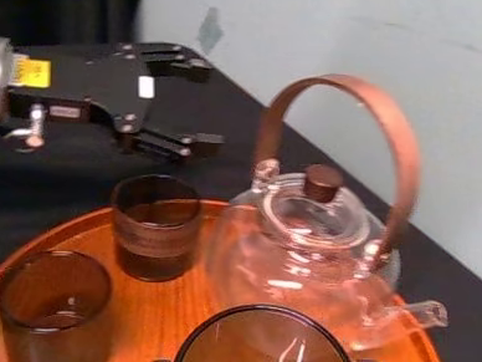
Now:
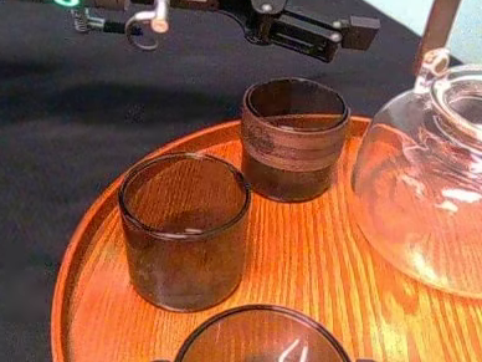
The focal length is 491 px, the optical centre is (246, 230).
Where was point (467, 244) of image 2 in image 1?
hidden
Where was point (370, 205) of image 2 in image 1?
[222, 284]
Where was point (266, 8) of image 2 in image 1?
[127, 128]
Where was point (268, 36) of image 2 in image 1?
[131, 148]
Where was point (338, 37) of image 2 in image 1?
[187, 151]
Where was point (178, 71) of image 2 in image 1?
[60, 154]
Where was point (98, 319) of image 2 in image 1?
out of view
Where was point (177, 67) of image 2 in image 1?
[59, 150]
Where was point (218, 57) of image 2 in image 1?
[99, 140]
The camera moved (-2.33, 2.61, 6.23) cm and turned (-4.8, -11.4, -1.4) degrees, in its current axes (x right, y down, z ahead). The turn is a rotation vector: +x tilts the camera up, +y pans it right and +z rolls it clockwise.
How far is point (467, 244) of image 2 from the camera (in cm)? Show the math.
In image 1: hidden, so can't triangulate
Depth ≈ 25.3 cm
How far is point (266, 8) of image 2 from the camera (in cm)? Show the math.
In image 1: (127, 128)
Lens distortion: small
Without the rotation = (127, 128) rotated by (4.8, 11.4, 1.4) degrees = (229, 86)
Disparity in y = 86 - 8 = 78 px
Pixels from centre = 86 - 230 = -144 px
Depth = (focal length * move down - pixels from centre * move ahead) / disparity = (491 * 2.61 - (-144) * 6.23) / 78 = (1281.51 - (-897.12)) / 78 = 2178.63 / 78 = 27.9 cm
